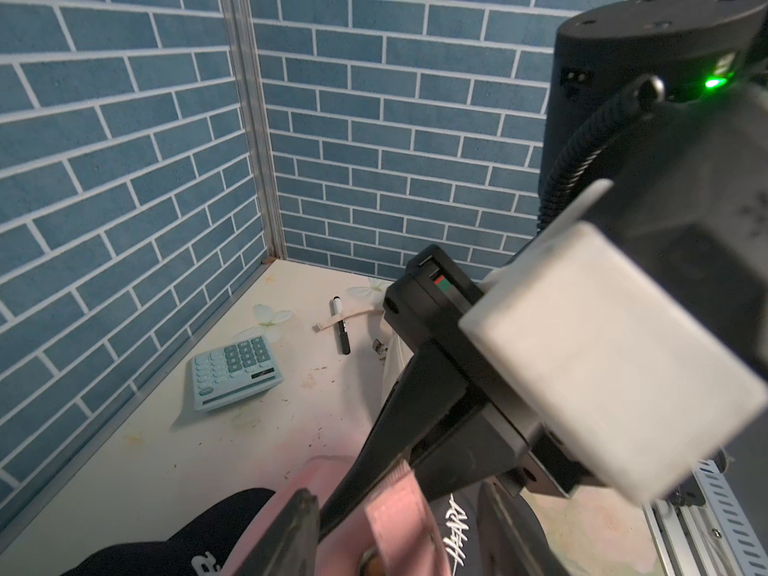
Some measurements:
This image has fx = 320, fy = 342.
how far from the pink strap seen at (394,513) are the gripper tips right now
0.005m
